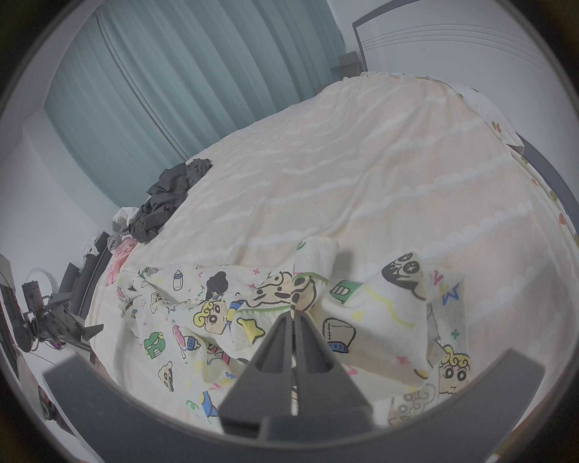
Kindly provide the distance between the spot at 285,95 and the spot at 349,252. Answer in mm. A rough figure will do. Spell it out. one thousand four hundred seventy-two millimetres
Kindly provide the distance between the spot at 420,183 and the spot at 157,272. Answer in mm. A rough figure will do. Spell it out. four hundred fifty-six millimetres
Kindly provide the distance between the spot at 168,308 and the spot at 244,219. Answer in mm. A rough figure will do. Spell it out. one hundred eighty-five millimetres
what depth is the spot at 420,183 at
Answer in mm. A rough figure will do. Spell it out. one hundred sixty-two millimetres
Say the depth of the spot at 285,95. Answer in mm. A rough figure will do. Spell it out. one thousand fifty millimetres
